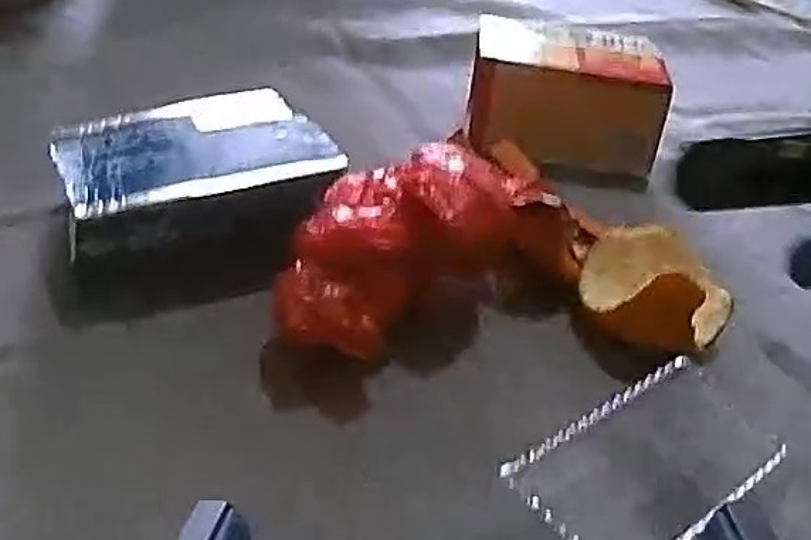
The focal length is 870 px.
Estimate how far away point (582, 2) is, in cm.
53.8
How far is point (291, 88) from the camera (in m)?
0.395
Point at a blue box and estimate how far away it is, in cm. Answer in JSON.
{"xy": [190, 173], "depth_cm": 26.6}
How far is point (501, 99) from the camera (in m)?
0.353
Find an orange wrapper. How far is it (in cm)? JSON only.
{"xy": [557, 238], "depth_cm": 28.5}
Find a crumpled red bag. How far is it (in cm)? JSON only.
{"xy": [382, 251], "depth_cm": 25.2}
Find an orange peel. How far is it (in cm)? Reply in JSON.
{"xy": [651, 294], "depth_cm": 26.9}
